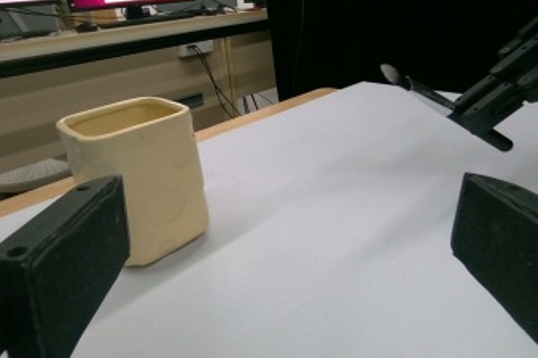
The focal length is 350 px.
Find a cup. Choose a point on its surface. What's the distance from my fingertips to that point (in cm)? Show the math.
Where the fingertips would meet: at (281, 189), depth ≈ 11.4 cm
Cup: at (128, 139), depth ≈ 22.1 cm
Forward = object depth - fingertip depth = 22.1 - 11.4 = 10.7 cm
Right of the fingertips ≈ -8.9 cm
Down from the fingertips ≈ -2.5 cm
Distance = sqrt(forward^2 + right^2 + down^2) = sqrt(10.7^2 + (-8.9)^2 + (-2.5)^2) = 14.1 cm
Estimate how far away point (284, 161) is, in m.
0.413
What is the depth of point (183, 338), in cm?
20.6
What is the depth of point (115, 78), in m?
1.426
